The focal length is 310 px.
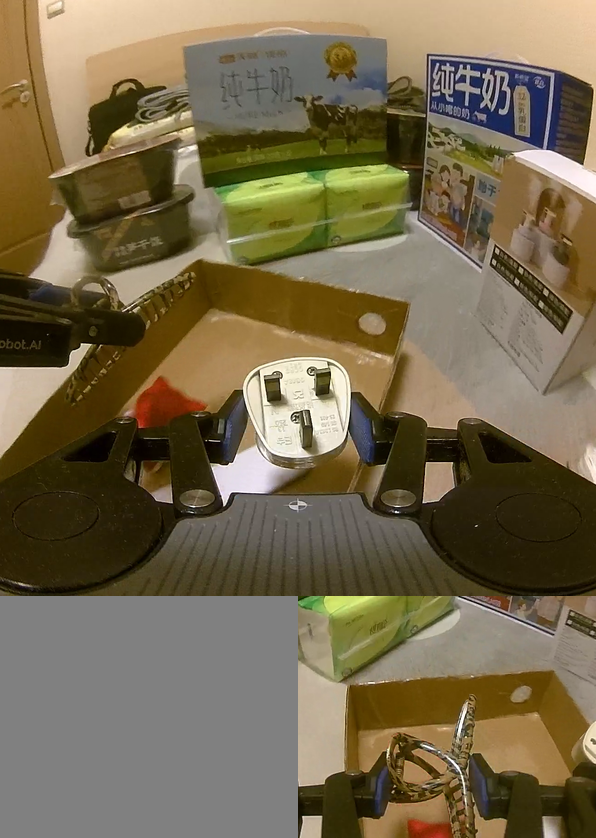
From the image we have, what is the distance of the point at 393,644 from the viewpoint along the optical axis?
1.352 ft

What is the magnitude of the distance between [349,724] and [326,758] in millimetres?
67

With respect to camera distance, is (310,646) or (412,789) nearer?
(412,789)

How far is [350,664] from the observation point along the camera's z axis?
35.7 centimetres

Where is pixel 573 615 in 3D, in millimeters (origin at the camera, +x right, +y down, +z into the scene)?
(168, -130, 372)

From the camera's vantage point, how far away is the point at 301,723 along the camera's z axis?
1.031 ft

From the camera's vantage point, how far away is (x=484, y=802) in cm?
10.8

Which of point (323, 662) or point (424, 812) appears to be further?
point (323, 662)

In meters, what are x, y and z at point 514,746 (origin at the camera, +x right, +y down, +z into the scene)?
(0.070, 0.031, 0.318)

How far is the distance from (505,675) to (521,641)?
18.9 cm

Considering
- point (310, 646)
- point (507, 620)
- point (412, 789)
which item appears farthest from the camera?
point (507, 620)

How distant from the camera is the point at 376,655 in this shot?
390mm

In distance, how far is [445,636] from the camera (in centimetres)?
45.6

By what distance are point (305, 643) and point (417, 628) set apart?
0.549ft

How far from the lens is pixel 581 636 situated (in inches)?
15.03

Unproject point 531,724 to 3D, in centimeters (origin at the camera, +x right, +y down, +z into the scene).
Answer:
(9.5, 0.9, 34.2)

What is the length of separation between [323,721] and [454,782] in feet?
0.719

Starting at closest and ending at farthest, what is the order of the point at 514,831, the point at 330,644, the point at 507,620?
the point at 514,831, the point at 330,644, the point at 507,620

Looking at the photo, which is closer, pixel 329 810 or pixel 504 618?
pixel 329 810

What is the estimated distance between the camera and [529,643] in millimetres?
463

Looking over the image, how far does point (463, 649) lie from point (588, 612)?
7.15 inches

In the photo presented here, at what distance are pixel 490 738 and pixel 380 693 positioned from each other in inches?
4.85

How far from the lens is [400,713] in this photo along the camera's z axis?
0.306 m
